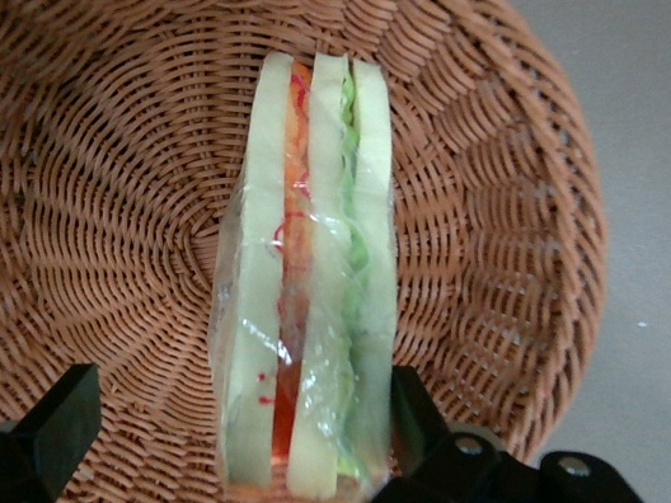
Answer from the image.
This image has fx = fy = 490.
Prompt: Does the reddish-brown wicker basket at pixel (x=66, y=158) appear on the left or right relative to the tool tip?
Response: It's left for the reddish-brown wicker basket at pixel (x=66, y=158).

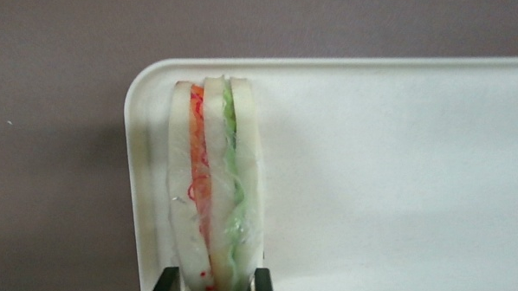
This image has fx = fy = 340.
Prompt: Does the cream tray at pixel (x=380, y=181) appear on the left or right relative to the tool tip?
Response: It's right for the cream tray at pixel (x=380, y=181).

